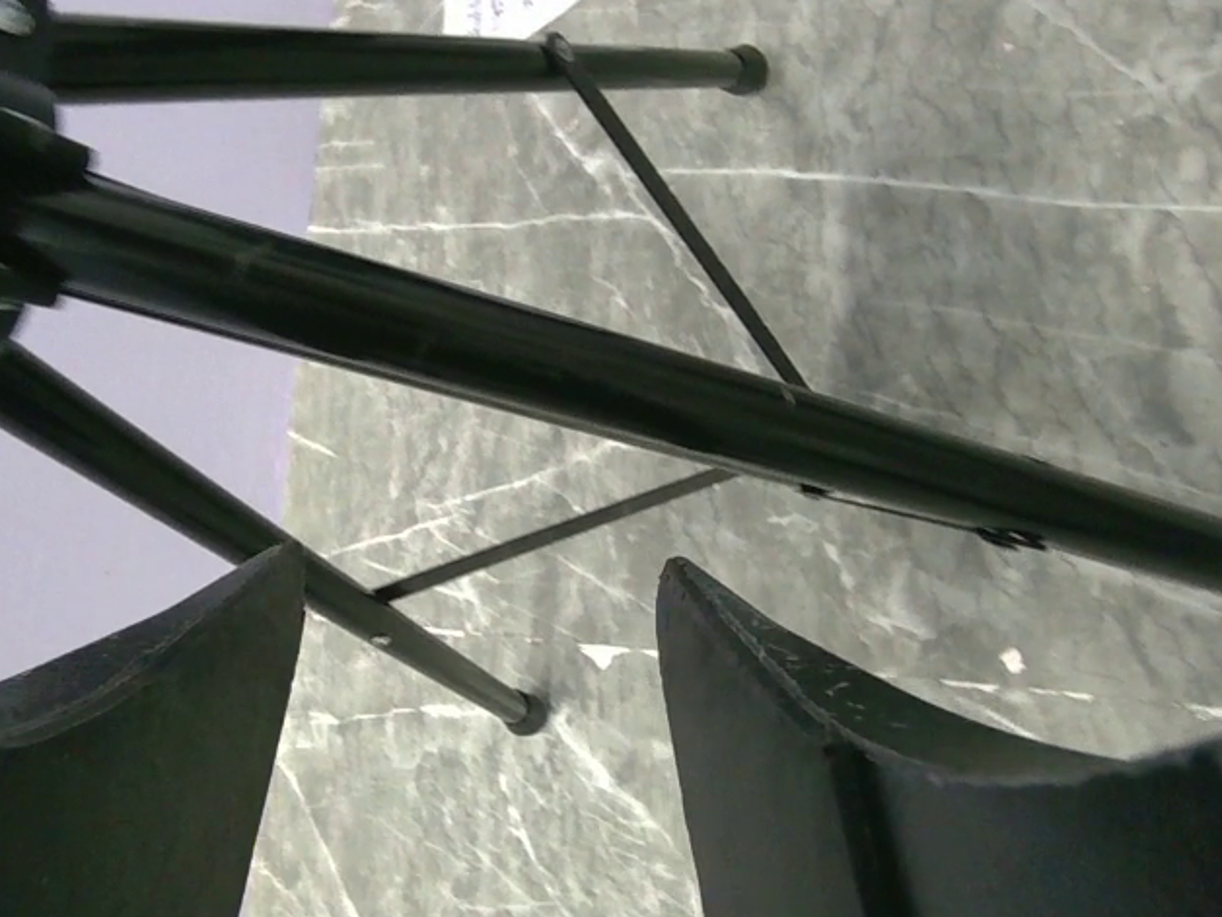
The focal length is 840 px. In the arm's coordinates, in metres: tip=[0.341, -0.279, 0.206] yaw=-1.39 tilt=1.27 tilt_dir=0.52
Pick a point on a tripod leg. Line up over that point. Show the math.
Tripod leg: pixel (123, 59)
Going straight down, the gripper lands at: (916, 619)
Error right in the image: about -0.014 m
Error up in the image: about 0.077 m
Image right, in the arm's axes = (cos(yaw), sin(yaw)) = (cos(-1.39), sin(-1.39)) = (0.180, -0.984)
Image up, in the arm's axes = (-sin(yaw), cos(yaw)) = (0.984, 0.180)
Move = error right * image right + error up * image up = -0.014 * (0.180, -0.984) + 0.077 * (0.984, 0.180) = (0.073, 0.028) m
Goal = tip + move = (0.341, -0.279) + (0.073, 0.028) = (0.414, -0.251) m
Distance to move = sqrt(0.073^2 + 0.028^2) = 0.078 m
Already lined up (within 0.02 m)? 0.078 >= 0.02, so no
